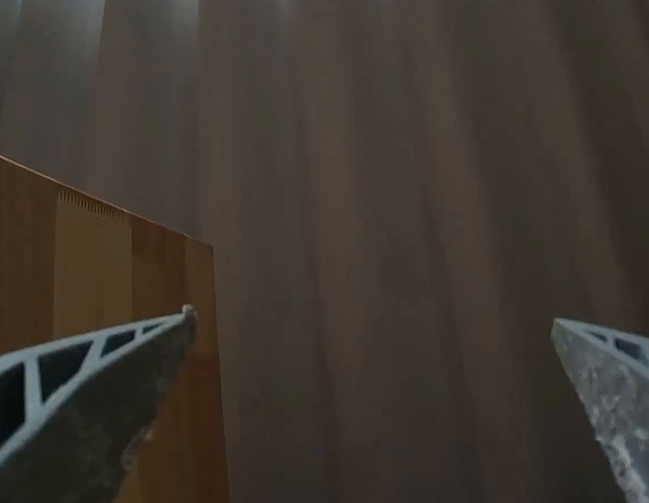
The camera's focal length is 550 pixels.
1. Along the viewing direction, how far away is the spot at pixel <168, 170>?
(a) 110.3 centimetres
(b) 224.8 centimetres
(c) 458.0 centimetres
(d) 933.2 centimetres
a
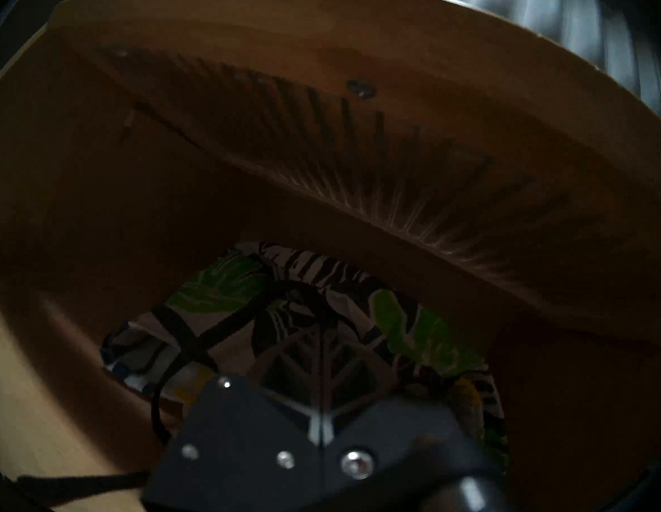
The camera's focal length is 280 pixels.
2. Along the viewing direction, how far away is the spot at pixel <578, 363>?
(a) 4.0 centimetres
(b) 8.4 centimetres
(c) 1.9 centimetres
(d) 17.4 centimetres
d
